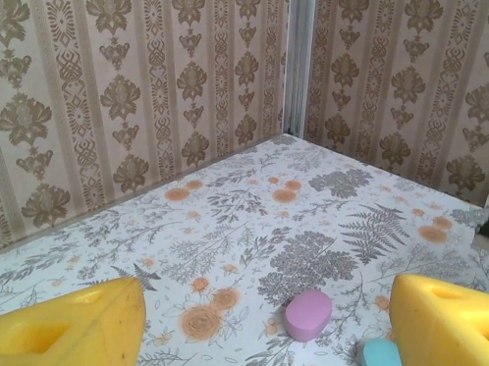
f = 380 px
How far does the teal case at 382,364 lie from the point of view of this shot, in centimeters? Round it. I'd estimate 36 centimeters.
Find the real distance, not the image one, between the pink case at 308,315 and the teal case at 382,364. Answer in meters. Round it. Around 0.08 meters, point to point.
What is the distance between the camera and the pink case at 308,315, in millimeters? The camera is 403 millimeters from the pink case at 308,315.
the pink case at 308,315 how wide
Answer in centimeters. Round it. Just about 6 centimeters.
